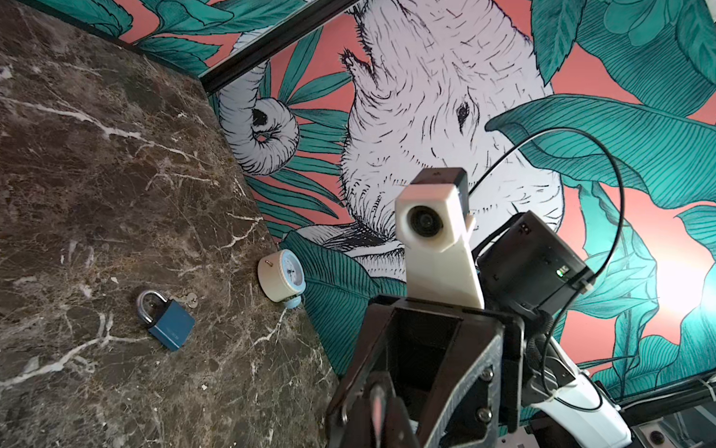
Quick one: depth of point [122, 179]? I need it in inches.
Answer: The distance between the lens and point [122, 179] is 16.9 in.
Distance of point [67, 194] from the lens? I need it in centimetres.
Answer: The camera is separated from point [67, 194] by 35.8 cm.
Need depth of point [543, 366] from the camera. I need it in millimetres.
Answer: In camera coordinates, point [543, 366] has a depth of 265 mm.
